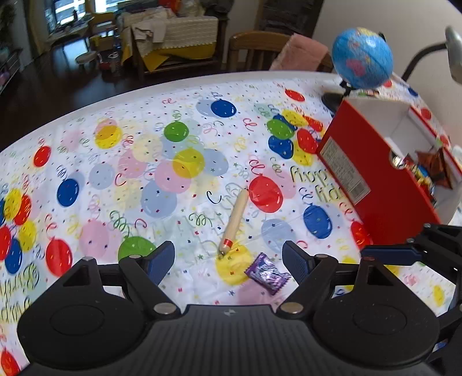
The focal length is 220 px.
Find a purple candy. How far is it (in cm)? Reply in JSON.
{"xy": [266, 273], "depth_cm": 20.8}
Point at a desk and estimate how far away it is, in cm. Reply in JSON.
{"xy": [179, 84], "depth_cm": 38.8}
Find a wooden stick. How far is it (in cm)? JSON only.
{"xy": [234, 222], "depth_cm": 23.6}
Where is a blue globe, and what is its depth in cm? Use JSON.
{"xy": [362, 58], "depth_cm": 28.1}
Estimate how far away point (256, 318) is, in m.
0.054
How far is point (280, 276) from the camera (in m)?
0.207
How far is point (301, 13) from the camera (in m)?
2.245
